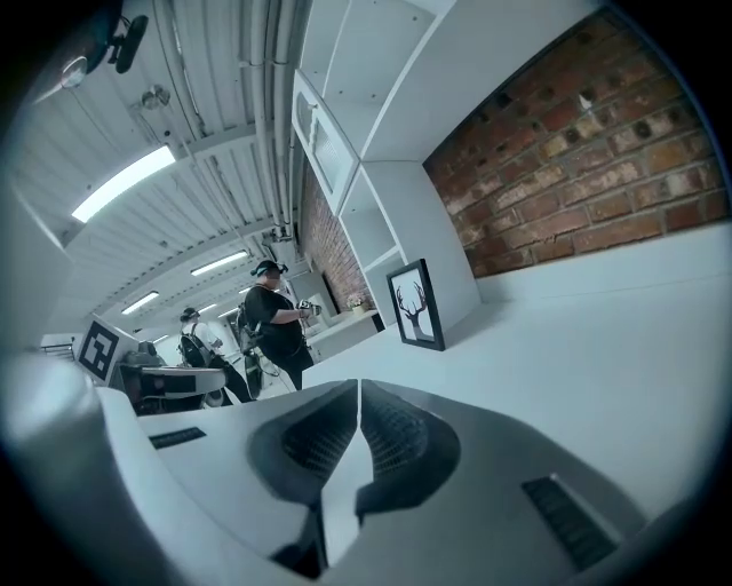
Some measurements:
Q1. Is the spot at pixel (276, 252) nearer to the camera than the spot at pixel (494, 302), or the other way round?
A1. The spot at pixel (494, 302).

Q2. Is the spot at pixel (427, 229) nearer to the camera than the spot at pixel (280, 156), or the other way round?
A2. The spot at pixel (427, 229).

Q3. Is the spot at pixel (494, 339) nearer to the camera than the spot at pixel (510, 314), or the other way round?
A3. The spot at pixel (494, 339).

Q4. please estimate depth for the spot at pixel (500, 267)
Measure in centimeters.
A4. 47.0 centimetres.

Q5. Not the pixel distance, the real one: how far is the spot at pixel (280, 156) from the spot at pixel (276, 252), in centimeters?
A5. 274.0 centimetres.

